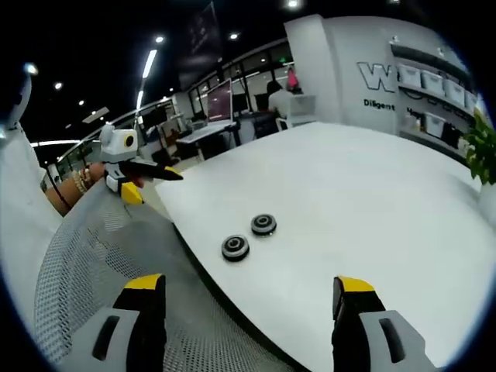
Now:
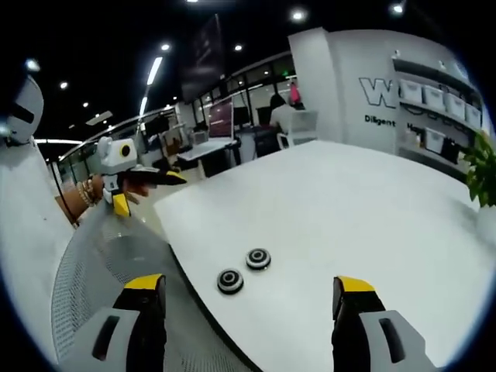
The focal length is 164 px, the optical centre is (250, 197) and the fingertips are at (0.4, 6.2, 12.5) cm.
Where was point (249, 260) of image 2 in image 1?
[254, 225]
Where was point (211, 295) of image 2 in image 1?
[215, 265]
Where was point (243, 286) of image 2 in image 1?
[249, 252]
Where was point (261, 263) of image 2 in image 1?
[266, 228]
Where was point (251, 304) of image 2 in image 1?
[257, 274]
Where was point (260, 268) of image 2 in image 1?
[265, 233]
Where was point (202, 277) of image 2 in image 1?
[206, 247]
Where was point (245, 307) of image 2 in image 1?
[251, 277]
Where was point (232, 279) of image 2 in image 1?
[237, 245]
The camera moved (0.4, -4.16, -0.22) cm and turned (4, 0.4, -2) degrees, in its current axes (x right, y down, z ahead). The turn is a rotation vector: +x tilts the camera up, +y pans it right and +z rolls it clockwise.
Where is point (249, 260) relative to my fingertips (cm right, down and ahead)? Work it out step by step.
Match in image 1: (254, 225)
Lens distortion: too large to triangulate
Depth by eye: about 26.6 cm
Right of the camera: about -0.2 cm
Down from the camera: about 10.8 cm
From the fingertips = (right, down, depth) - fingertips = (-0.2, 10.8, 26.6) - (0.4, 6.2, 12.5) = (-0.6, 4.6, 14.1) cm
Between the fingers? no
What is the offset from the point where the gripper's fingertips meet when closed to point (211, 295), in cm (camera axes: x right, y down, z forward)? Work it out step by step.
Match in image 1: (215, 265)
Lens distortion: too large to triangulate
Depth by eye: about 22.8 cm
Right of the camera: about -6.3 cm
Down from the camera: about 16.1 cm
From the fingertips = (right, down, depth) - fingertips = (-6.3, 16.1, 22.8) - (0.4, 6.2, 12.5) = (-6.7, 9.9, 10.3) cm
Between the fingers? no
